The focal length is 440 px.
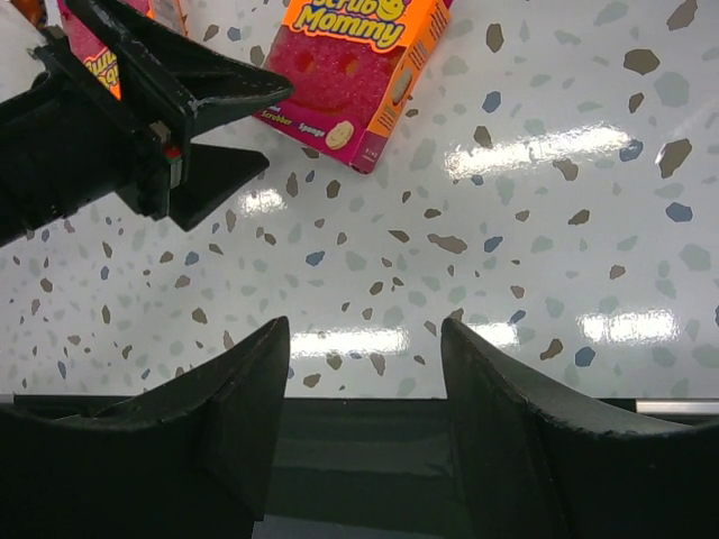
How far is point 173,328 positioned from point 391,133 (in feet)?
0.950

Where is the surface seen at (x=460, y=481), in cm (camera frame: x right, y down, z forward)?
(7.1, 15.9, 34.1)

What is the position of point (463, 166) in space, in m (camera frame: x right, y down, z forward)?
(0.072, -0.083, 0.334)

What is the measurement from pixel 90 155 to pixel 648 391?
1.229 feet

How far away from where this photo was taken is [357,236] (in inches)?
14.50

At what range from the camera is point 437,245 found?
34.6cm

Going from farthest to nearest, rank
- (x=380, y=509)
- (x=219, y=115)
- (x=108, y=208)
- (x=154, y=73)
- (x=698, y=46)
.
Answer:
(x=108, y=208), (x=380, y=509), (x=698, y=46), (x=219, y=115), (x=154, y=73)

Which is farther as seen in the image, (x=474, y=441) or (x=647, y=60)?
(x=647, y=60)

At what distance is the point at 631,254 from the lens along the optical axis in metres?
0.299

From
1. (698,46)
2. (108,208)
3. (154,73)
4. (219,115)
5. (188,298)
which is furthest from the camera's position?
(108,208)

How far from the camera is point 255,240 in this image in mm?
403

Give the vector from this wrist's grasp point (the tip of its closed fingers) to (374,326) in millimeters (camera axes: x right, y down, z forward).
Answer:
(7, 24, 220)

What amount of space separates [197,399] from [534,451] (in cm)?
5.8

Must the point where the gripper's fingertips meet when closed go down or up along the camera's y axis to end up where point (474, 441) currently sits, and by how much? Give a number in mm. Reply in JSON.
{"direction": "down", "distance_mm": 21}

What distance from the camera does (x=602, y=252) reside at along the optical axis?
0.305 meters

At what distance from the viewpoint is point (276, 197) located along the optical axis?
1.286 feet

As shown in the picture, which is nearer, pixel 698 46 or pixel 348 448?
pixel 698 46

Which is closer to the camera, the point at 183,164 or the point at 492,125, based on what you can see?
the point at 183,164

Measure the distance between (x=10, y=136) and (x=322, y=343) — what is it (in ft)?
0.839

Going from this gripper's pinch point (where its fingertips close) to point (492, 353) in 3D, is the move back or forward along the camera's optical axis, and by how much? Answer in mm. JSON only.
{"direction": "back", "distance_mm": 40}

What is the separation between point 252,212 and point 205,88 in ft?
0.566

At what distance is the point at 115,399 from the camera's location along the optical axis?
1.592 feet

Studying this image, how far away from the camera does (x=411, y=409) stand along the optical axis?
36.4 centimetres

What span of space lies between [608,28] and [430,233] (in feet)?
0.596

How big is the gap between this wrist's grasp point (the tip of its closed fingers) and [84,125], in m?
0.187

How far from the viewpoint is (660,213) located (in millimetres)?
292

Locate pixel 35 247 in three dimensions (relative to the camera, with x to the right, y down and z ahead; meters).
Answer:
(-0.390, -0.034, 0.511)
